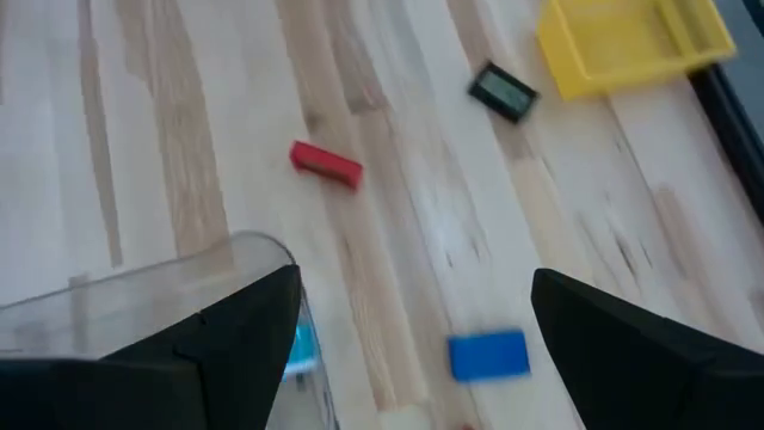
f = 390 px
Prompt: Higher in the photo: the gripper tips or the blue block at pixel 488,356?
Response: The gripper tips.

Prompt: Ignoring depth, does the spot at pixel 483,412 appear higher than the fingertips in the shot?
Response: No.

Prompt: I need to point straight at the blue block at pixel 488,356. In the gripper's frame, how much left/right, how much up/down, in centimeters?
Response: Right by 7.6 centimeters, then down by 16.0 centimeters.

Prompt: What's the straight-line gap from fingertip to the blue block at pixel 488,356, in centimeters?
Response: 23.7 centimeters.

